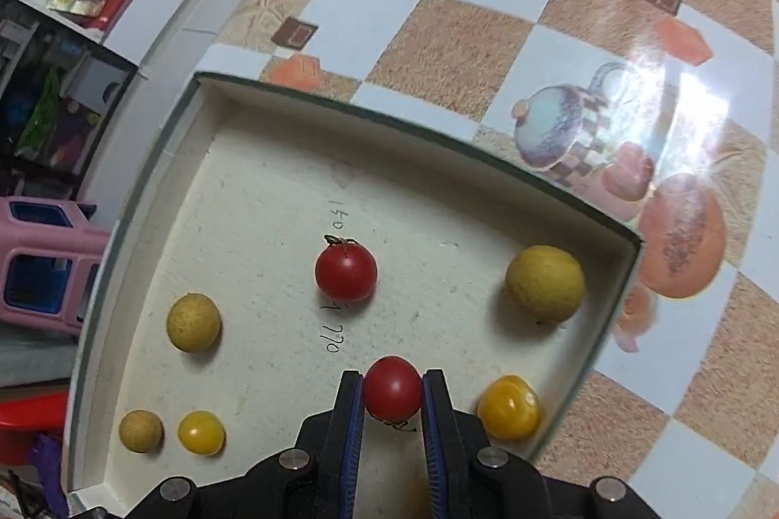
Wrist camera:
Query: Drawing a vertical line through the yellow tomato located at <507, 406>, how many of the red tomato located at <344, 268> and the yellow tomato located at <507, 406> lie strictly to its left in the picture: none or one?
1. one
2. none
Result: 1
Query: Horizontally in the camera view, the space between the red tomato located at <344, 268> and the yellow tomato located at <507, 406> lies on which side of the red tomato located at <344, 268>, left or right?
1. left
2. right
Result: 2
